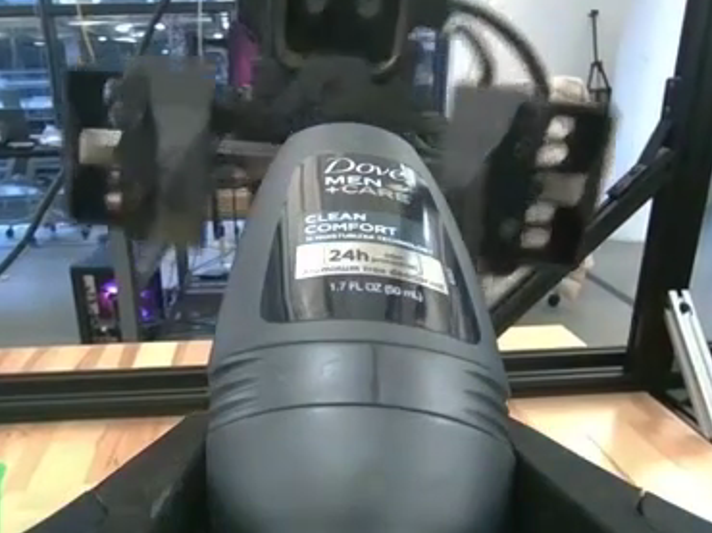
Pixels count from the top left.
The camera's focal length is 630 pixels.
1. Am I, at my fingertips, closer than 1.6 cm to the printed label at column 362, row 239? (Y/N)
N
